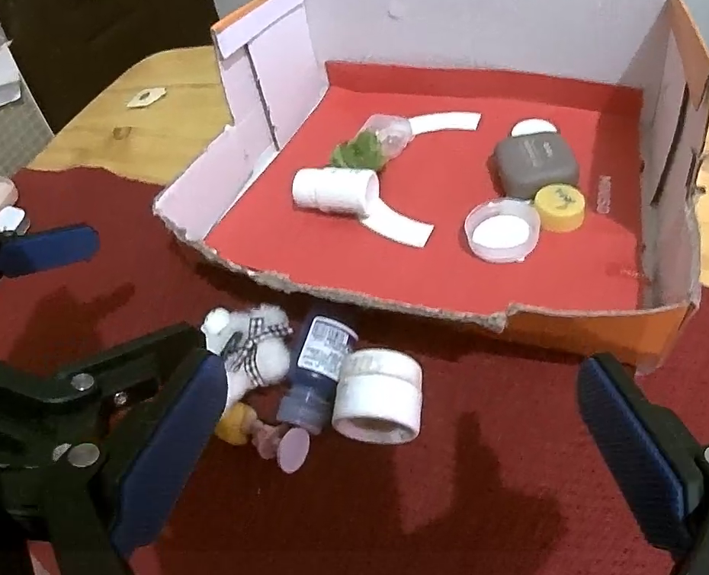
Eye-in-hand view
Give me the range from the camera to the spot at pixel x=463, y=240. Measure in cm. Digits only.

25.6

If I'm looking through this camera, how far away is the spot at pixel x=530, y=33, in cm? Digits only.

27.6

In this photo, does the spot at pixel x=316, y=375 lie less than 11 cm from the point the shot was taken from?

No

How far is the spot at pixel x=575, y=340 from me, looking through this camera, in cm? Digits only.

18.1

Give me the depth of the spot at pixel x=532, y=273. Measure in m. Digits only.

0.229

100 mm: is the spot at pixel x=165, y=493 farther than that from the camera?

No

